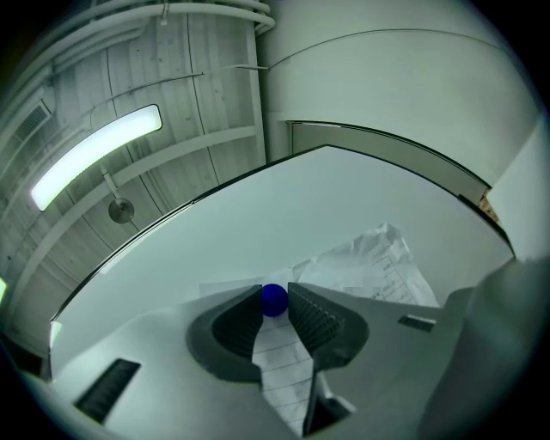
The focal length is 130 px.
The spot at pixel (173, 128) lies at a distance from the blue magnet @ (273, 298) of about 1102 millimetres.
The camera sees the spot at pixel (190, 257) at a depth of 147 millimetres.
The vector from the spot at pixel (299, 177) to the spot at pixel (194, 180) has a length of 1045 millimetres.
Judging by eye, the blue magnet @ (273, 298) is 102 millimetres from the camera.
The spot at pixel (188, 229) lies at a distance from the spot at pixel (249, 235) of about 104 millimetres.
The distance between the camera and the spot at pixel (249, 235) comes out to 167 millimetres.
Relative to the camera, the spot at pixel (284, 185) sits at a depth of 245 millimetres.
